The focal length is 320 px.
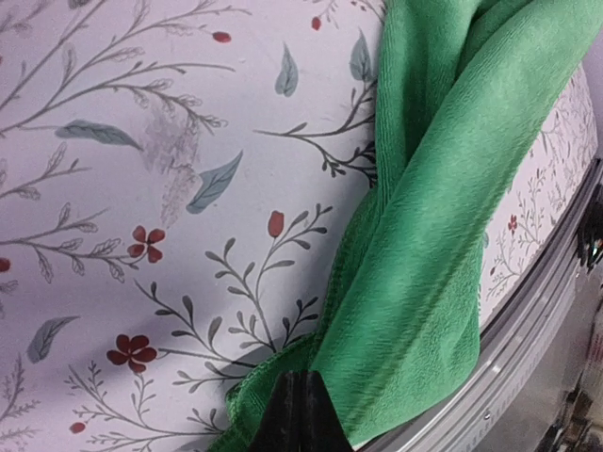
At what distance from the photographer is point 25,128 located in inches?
3.41

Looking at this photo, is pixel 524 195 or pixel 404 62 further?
pixel 524 195

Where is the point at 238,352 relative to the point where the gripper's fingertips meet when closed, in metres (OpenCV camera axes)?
(-0.027, 0.006, 0.039)

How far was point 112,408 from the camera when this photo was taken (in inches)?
4.22

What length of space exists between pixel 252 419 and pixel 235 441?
1.6 centimetres

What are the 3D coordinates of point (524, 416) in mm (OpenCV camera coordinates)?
(334, 288, 333)

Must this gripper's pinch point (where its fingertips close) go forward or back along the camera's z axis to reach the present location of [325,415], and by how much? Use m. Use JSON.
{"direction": "back", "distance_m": 0.026}

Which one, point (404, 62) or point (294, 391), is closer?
point (294, 391)

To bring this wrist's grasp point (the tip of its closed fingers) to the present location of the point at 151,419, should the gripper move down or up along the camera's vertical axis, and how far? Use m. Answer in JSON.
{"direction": "down", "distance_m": 0.037}

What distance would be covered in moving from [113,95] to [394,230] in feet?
0.404

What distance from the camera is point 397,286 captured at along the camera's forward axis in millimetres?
126

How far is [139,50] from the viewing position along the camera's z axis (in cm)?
10.4

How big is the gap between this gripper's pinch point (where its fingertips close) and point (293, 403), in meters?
0.020

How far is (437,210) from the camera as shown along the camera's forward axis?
0.126 m

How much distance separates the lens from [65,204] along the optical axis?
0.097 m

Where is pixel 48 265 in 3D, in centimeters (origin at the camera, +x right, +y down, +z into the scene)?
(-9.4, 1.6, 9.5)

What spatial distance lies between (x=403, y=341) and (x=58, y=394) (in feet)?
0.495

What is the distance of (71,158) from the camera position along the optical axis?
0.318 ft

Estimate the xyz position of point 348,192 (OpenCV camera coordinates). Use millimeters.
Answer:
(24, -14, 152)

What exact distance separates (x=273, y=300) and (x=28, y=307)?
0.345 feet

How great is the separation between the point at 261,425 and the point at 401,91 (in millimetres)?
154

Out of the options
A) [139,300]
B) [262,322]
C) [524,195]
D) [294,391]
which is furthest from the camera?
[524,195]

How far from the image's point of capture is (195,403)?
124 millimetres

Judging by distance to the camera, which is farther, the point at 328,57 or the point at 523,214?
the point at 523,214

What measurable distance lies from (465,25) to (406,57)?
42mm

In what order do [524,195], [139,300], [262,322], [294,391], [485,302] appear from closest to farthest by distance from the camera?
[294,391]
[139,300]
[262,322]
[485,302]
[524,195]

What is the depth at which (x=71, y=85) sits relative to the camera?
9.3 cm
